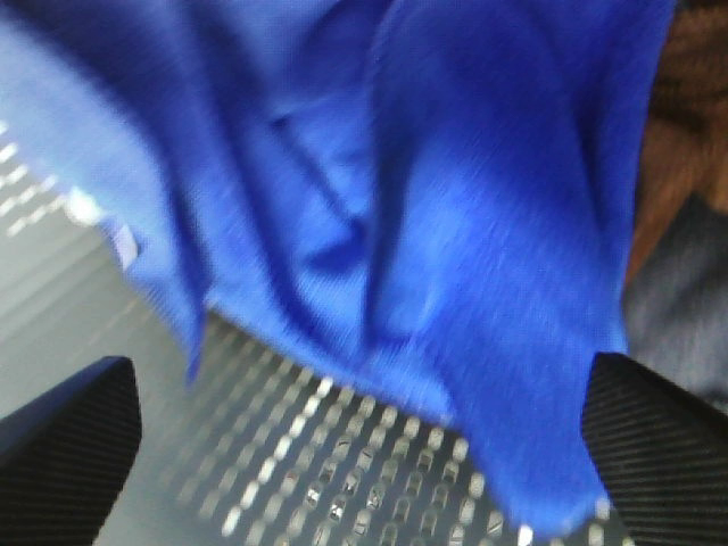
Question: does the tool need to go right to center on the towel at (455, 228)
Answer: Yes.

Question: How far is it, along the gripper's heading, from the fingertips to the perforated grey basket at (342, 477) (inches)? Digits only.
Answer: 2.8

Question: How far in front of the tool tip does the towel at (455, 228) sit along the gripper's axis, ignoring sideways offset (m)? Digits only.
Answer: 0.050

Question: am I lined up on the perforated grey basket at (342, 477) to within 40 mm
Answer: No.

